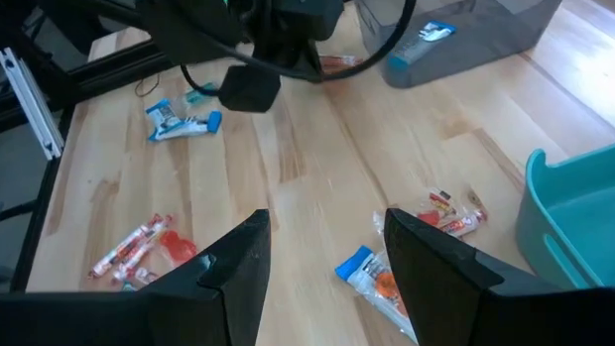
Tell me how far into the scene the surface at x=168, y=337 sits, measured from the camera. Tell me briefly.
Its depth is about 3.8cm.
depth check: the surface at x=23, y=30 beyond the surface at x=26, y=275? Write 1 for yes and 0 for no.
1
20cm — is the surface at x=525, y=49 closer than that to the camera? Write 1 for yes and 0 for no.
0
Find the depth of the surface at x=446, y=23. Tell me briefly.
It's roughly 39.9cm from the lens.
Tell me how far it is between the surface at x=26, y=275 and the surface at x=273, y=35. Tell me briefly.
I get 35.8cm.
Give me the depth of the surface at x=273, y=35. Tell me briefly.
29.7cm.
